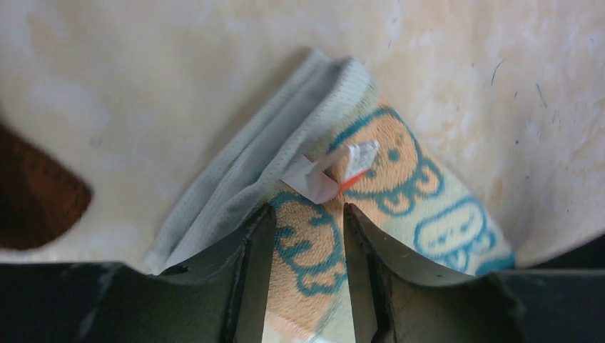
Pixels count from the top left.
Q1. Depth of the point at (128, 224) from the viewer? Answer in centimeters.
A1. The distance between the camera and the point at (128, 224) comes out to 13.3 cm.

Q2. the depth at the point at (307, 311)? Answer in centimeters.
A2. The distance between the lens and the point at (307, 311) is 16.5 cm.

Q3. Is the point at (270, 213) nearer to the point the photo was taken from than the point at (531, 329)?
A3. No.

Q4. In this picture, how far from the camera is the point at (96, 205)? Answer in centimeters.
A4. The picture puts the point at (96, 205) at a depth of 12.7 cm.

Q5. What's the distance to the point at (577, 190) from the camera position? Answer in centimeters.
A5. The distance between the lens and the point at (577, 190) is 27.2 cm.

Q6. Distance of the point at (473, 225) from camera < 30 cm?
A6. Yes.

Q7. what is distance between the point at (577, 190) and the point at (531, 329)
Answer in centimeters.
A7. The Euclidean distance from the point at (577, 190) to the point at (531, 329) measures 32.6 cm.

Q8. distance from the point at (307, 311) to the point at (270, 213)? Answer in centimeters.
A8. The distance from the point at (307, 311) to the point at (270, 213) is 6.6 cm.

